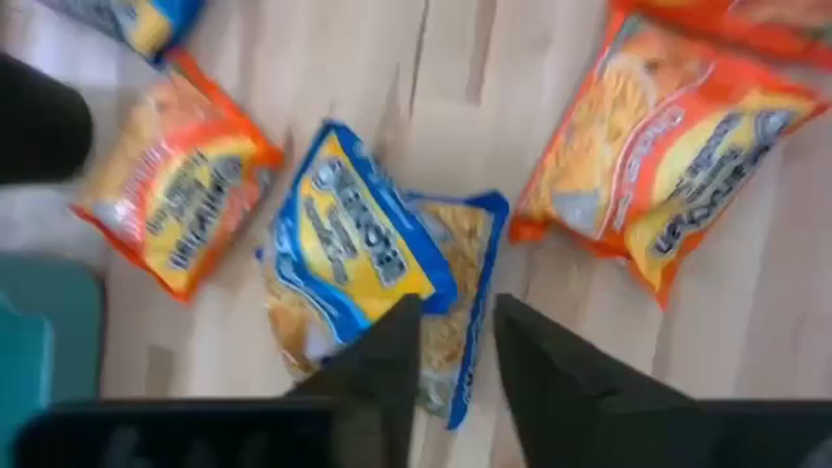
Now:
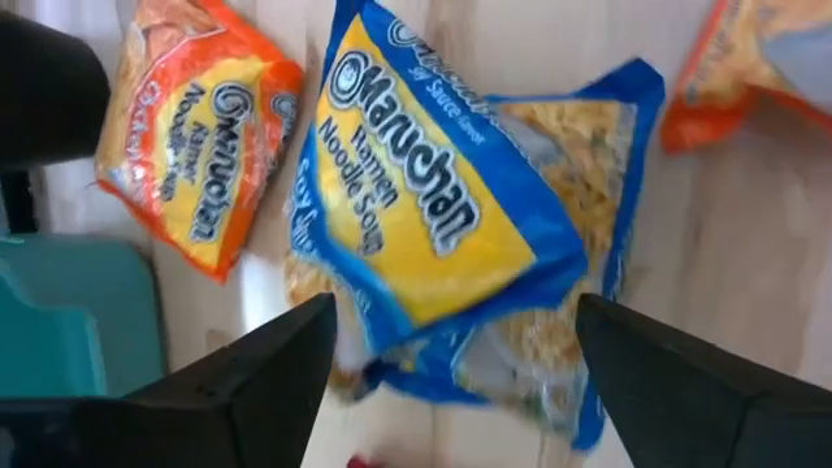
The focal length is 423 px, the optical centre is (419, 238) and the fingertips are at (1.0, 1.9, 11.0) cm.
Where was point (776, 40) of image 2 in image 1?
[556, 195]
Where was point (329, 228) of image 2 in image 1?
[309, 267]
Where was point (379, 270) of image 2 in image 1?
[347, 294]
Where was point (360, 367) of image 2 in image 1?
[326, 356]
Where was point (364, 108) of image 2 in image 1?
[337, 196]
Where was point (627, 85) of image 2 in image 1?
[489, 205]
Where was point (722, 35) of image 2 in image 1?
[537, 184]
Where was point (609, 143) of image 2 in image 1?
[478, 235]
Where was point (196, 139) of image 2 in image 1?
[191, 191]
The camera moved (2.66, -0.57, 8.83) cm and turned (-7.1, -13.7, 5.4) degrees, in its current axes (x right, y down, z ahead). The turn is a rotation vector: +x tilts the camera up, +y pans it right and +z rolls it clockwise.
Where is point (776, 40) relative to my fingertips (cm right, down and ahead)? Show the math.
Match in image 1: (556, 195)
Lens distortion: small
Corrected for the turn = (556, 195) rotated by (7.1, 13.7, -5.4) degrees = (677, 113)
Disparity in x = 677 - 776 = -99 px
Pixels from centre = 677 - 419 = 258 px
Depth = (focal length * move right - pixels from centre * move ahead) / disparity = (423 * 2.66 - 258 * 8.83) / (-99) = (1125.18 - 2278.14) / (-99) = -1152.96 / (-99) = 11.6 cm
Right of the camera = (x - centre x) * depth / focal length = (776 - 419) * 11.6 / 423 = 9.8 cm
Down from the camera = (y - centre y) * depth / focal length = (40 - 238) * 11.6 / 423 = -5.4 cm
From the fingertips = (right, down, depth) - fingertips = (9.8, -5.4, 11.6) - (1.0, 1.9, 11.0) = (8.8, -7.3, 0.6) cm
Between the fingers? no
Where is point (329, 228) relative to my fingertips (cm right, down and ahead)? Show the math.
Match in image 1: (309, 267)
Lens distortion: small
Corrected for the turn = (309, 267) rotated by (7.1, 13.7, -5.4) degrees = (413, 219)
Disparity in x = 413 - 329 = 84 px
Pixels from centre = 413 - 419 = -6 px
Depth = (focal length * move right - pixels from centre * move ahead) / disparity = (423 * 2.66 - (-6) * 8.83) / 84 = (1125.18 - (-52.98)) / 84 = 1178.16 / 84 = 14.0 cm
Right of the camera = (x - centre x) * depth / focal length = (329 - 419) * 14.0 / 423 = -3.0 cm
Down from the camera = (y - centre y) * depth / focal length = (228 - 238) * 14.0 / 423 = -0.3 cm
From the fingertips = (right, down, depth) - fingertips = (-3.0, -0.3, 14.0) - (1.0, 1.9, 11.0) = (-4.0, -2.2, 3.0) cm
Between the fingers? no
